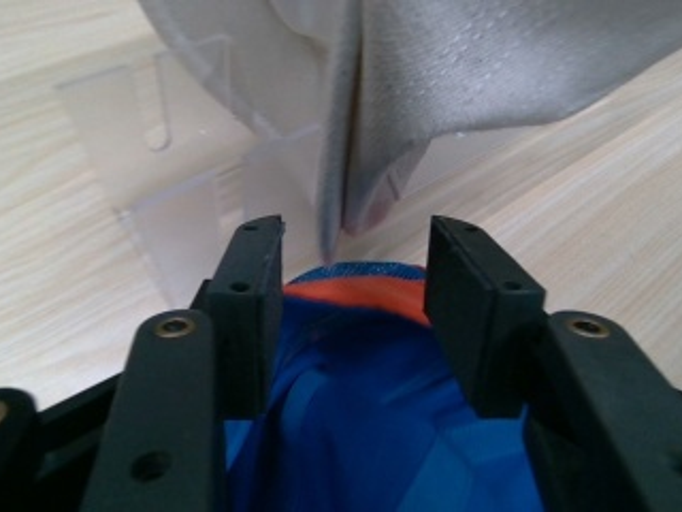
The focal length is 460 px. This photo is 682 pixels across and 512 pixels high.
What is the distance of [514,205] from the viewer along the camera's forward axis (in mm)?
227

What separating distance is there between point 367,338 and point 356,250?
6.7 cm

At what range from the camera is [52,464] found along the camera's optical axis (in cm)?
6.0

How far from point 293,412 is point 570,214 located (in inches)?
6.72

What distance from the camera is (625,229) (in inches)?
8.82

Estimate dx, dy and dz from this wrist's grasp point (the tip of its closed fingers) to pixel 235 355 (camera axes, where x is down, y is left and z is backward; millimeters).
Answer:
(15, 25, 31)

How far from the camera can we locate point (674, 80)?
0.304m

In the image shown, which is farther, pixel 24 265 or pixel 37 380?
pixel 24 265

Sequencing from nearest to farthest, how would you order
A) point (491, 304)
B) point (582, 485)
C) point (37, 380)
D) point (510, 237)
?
point (582, 485) < point (491, 304) < point (37, 380) < point (510, 237)

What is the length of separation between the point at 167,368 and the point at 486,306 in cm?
5.2

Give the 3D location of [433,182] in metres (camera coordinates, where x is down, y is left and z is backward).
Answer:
(-0.036, -0.046, -0.231)

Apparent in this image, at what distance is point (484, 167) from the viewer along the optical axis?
240mm

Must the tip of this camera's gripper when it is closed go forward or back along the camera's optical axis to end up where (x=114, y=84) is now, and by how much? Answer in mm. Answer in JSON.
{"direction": "forward", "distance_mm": 51}

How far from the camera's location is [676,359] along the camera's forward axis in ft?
0.609

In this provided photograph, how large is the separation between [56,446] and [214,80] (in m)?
0.160

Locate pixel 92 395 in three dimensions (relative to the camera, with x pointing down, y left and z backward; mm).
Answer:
(21, 38, -69)

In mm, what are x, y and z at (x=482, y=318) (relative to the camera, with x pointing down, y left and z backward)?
(11, -25, -81)

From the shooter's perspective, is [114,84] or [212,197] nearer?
[114,84]

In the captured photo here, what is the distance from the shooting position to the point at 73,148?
0.743 feet

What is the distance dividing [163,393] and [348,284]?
82 millimetres

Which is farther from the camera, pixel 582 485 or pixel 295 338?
pixel 295 338

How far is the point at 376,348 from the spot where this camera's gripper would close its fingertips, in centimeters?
4.0

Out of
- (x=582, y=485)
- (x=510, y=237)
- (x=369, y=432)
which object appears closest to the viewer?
(x=582, y=485)

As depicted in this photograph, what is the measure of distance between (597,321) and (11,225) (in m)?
0.224

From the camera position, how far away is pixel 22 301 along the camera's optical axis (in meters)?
0.177

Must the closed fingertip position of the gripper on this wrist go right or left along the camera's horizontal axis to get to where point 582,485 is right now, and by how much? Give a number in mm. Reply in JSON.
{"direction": "right", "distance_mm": 24}

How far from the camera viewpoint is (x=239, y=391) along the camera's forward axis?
3.24 inches
